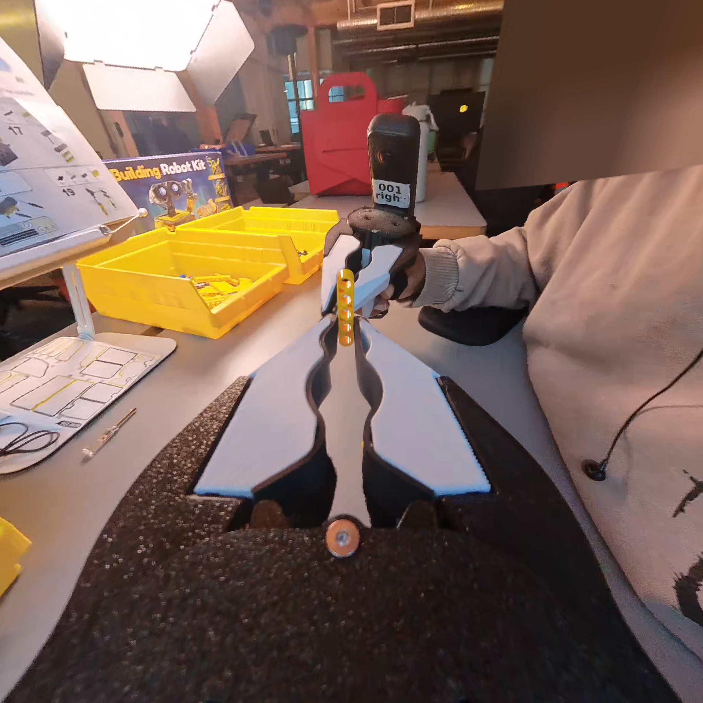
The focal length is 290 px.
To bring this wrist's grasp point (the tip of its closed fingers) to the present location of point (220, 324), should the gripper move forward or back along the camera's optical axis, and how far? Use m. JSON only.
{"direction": "forward", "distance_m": 0.273}

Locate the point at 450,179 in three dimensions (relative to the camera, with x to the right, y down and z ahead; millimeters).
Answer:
(443, -769, 1319)

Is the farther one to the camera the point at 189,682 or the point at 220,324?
the point at 220,324

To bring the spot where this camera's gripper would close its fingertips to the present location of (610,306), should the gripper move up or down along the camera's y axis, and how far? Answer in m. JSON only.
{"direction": "up", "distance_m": 0.022}

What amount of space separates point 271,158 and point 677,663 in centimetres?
404.3

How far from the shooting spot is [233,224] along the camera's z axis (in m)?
0.75

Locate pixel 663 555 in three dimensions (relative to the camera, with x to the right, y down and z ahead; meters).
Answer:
(0.183, 0.119, 0.173)

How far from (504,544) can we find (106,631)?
65 millimetres

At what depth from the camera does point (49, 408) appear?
1.072 feet

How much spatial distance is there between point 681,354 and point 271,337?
0.42 metres

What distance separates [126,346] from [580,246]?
584 millimetres

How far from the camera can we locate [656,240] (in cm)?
21.5

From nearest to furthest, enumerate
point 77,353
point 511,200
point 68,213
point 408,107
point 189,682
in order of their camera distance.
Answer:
1. point 189,682
2. point 68,213
3. point 77,353
4. point 408,107
5. point 511,200

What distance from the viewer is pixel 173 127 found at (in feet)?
2.02

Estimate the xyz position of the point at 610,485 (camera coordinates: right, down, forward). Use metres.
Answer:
(0.184, 0.095, 0.209)

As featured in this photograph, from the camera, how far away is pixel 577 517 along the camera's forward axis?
0.744 ft

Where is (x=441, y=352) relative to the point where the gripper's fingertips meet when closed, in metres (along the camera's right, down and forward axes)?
(0.123, 0.016, 0.250)

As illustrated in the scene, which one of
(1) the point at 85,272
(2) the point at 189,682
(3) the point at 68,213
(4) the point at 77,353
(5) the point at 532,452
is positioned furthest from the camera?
(1) the point at 85,272

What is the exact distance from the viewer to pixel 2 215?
0.27 m

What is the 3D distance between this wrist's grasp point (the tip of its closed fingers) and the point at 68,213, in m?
0.37

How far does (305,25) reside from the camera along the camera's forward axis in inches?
167.69

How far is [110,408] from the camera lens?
341mm

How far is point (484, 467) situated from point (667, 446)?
199 millimetres

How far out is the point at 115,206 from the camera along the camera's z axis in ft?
1.21

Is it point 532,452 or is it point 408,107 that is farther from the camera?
point 408,107

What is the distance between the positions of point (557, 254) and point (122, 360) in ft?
1.88

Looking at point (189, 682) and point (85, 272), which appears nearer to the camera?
point (189, 682)
